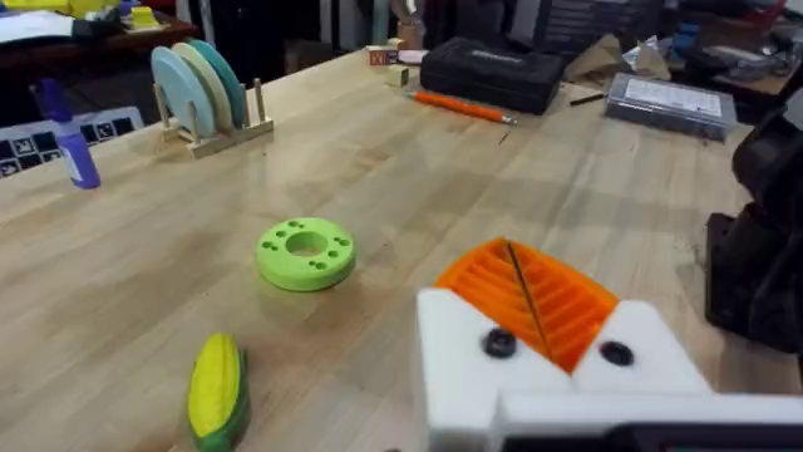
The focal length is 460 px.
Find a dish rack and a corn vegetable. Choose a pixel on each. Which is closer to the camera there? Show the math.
Dish rack: pixel (206, 87), depth: about 54.2 cm
Corn vegetable: pixel (216, 386), depth: about 28.6 cm
Compare the depths: 28.6 < 54.2
Answer: corn vegetable
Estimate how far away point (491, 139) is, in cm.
68.0
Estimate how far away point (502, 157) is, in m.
0.636
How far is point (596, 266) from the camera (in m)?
0.455
